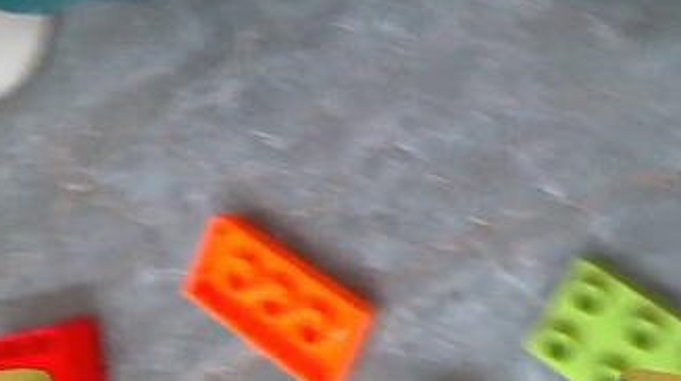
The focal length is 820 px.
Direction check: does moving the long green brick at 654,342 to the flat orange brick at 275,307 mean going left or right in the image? left
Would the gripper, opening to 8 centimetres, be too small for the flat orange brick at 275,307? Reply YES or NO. NO
